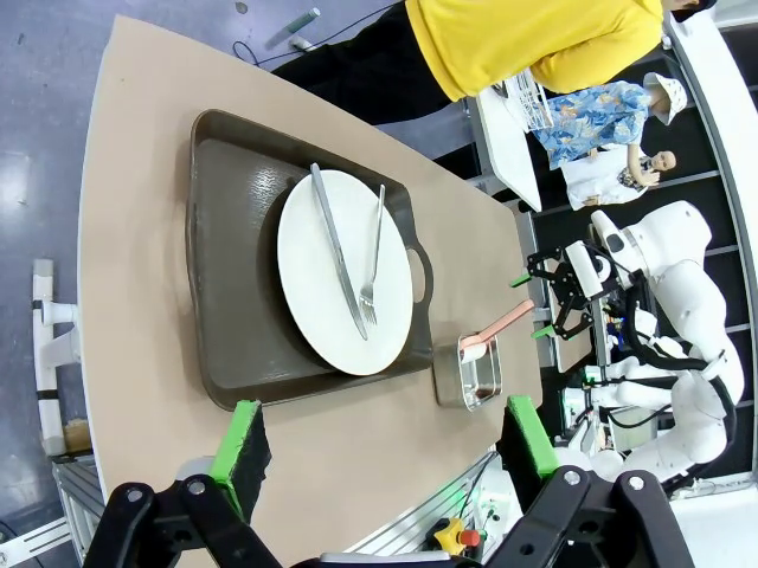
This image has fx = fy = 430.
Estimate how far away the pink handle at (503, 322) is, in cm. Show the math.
Real size ≈ 14.3 cm
Edge pixels: (461, 349), (533, 303)
Apparent size = √((533 − 461)² + (349 − 303)²) = 85 px
Depth = focal length × real size ÷ apparent size = 430 × 14.3 ÷ 85 = 72.3 cm
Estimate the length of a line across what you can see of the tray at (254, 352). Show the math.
Real size ≈ 28.1 cm
Edge pixels: (293, 138), (325, 391)
Apparent size = √((325 − 293)² + (391 − 138)²) = 255 px
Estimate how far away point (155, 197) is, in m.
0.34
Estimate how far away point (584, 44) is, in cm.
79.6
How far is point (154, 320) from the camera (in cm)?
32.6
